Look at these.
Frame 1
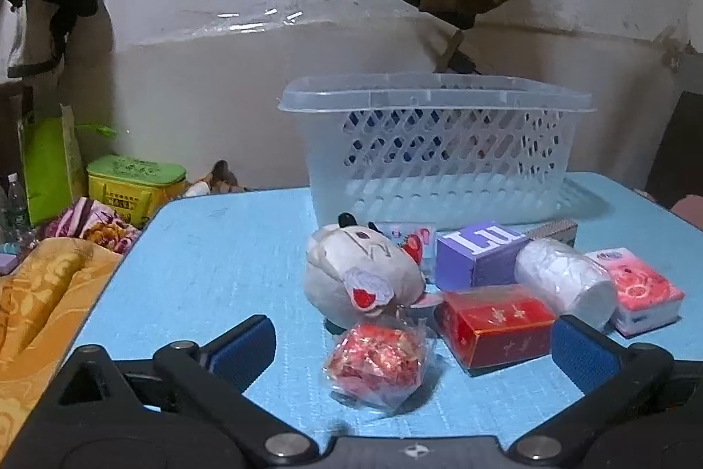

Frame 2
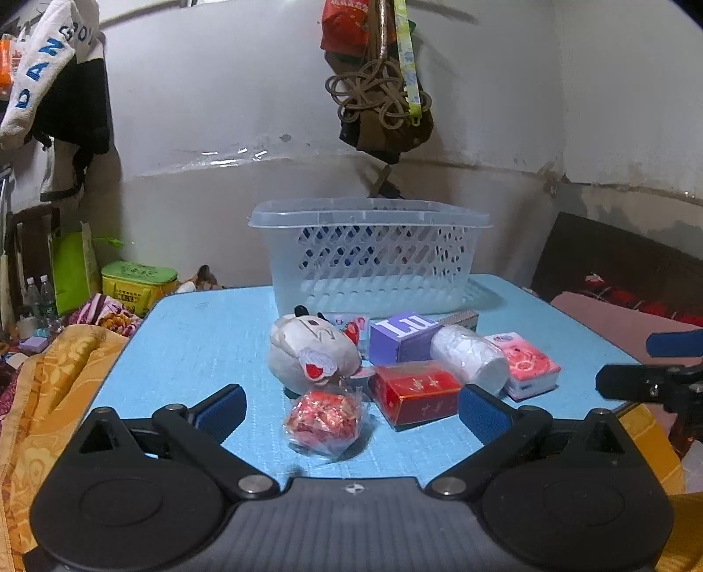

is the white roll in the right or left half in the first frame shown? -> right
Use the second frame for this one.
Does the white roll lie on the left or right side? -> right
